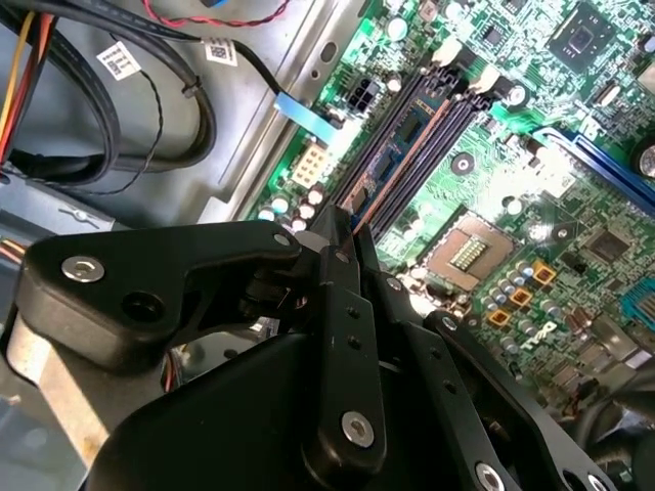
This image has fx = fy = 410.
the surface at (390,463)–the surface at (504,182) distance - 18 centimeters
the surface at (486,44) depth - 18 centimeters
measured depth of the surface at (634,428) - 21 centimeters
